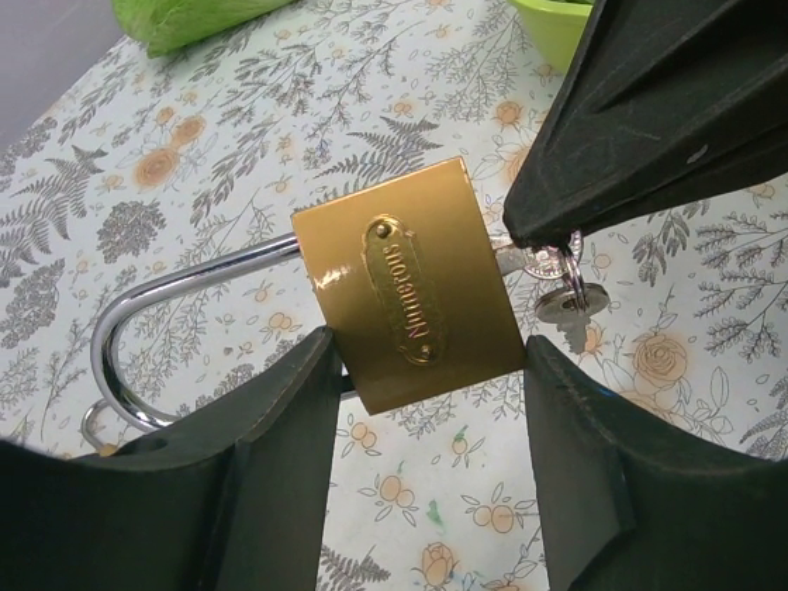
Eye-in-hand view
**The brass padlock seen at x=398, y=255 is how far from the camera? Answer in a sentence.**
The estimated depth of the brass padlock seen at x=398, y=255 from the camera is 13.3 cm.

**Width across the brass padlock seen at x=398, y=255, please. Answer in a sentence.**
Measured across, the brass padlock seen at x=398, y=255 comes to 4.4 cm.

